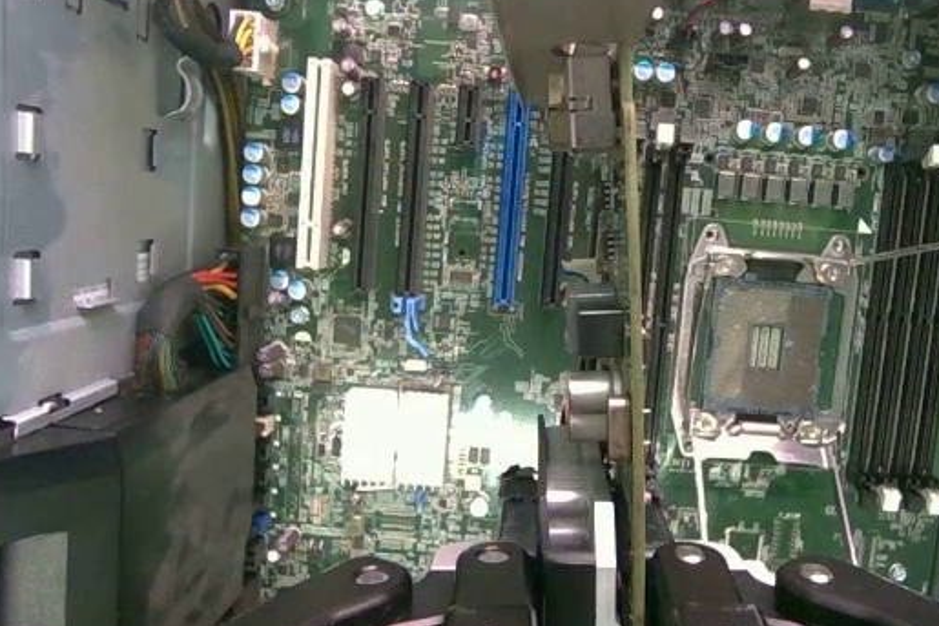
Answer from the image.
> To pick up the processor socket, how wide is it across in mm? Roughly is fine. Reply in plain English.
The processor socket is approximately 78mm in width.
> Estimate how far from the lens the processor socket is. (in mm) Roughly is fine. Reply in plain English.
Judging by eye, the processor socket is 314mm from the camera.
